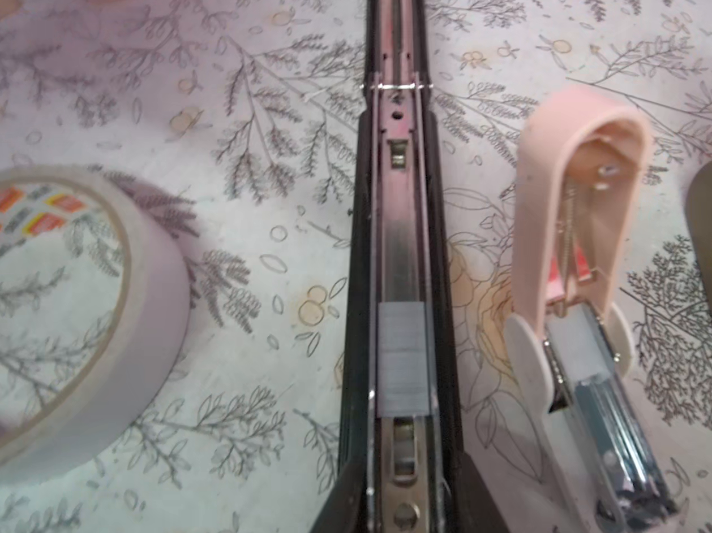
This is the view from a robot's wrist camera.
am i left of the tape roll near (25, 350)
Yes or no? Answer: no
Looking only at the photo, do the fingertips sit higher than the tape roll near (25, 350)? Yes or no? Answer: No.
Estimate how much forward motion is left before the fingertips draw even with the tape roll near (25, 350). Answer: The tape roll near (25, 350) is 4.1 cm ahead.
